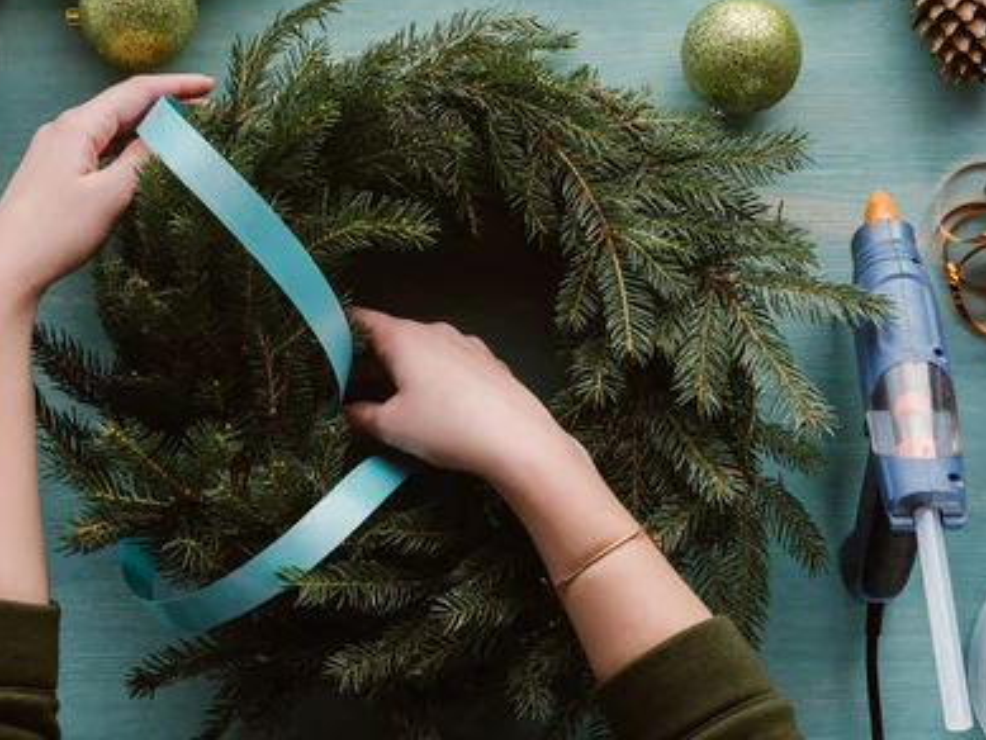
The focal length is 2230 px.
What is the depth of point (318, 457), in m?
1.039
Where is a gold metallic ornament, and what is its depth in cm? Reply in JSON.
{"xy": [138, 11], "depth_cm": 111.4}
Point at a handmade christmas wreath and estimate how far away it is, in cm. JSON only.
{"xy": [282, 437], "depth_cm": 104.2}
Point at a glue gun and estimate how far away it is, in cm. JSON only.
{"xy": [908, 447], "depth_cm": 109.3}
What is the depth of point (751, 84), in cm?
113.0
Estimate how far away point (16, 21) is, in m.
1.180
